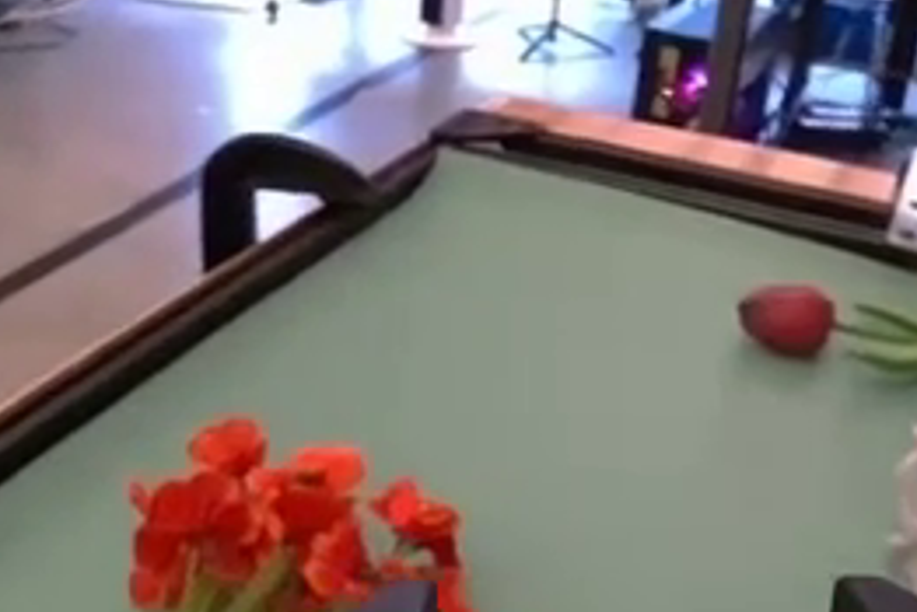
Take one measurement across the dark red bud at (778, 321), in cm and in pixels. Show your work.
True size: about 4.6 cm
Edge pixels: (740, 321), (834, 321)
Size in pixels = 834 - 740 = 94 px
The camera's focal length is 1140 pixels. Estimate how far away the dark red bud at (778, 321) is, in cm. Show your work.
Distance from the camera = focal length * true size / size in pixels = 1140 * 4.6 / 94 = 55.8 cm
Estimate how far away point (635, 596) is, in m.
0.409
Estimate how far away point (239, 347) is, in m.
0.523
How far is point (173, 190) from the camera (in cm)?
274.9
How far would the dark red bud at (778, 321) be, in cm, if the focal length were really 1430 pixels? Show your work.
Distance from the camera = focal length * true size / size in pixels = 1430 * 4.6 / 94 = 70.0 cm
